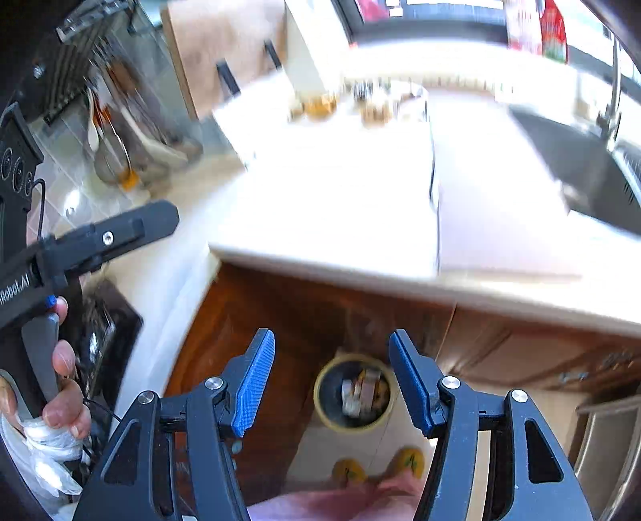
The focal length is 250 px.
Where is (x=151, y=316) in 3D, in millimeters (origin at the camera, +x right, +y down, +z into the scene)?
(-309, 83, 357)

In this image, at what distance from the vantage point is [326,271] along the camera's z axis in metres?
0.29

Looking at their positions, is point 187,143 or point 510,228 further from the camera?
point 187,143

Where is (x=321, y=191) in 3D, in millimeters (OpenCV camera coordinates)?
(-4, -113, 345)

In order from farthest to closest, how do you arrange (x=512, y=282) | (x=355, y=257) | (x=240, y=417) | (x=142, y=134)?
1. (x=142, y=134)
2. (x=355, y=257)
3. (x=512, y=282)
4. (x=240, y=417)

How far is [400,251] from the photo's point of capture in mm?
262

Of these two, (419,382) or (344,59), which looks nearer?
(419,382)

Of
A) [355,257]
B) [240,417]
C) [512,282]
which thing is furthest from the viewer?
[355,257]

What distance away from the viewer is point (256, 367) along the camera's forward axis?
0.290ft

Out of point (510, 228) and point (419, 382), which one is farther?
point (510, 228)

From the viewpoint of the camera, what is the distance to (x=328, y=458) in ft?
2.80

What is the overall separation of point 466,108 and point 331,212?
1.176 ft

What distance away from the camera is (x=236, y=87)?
1.217 feet

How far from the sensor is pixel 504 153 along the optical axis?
0.26m

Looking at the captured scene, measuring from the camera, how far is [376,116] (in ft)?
1.35

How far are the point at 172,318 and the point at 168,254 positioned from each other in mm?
160

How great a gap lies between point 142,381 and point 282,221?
0.35 metres

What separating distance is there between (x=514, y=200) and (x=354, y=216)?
0.21 meters

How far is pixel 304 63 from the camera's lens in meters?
0.49

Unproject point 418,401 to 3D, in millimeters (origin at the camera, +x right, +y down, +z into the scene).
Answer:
(32, 45, 71)

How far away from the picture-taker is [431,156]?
30.8 cm

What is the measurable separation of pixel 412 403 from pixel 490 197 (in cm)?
27.9

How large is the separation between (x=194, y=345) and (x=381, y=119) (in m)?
0.54
